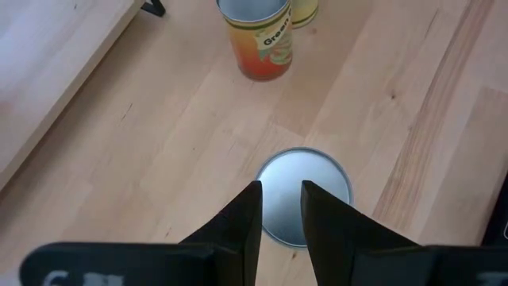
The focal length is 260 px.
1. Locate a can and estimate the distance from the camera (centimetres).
(283, 191), 17 cm
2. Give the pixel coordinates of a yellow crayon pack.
not visible
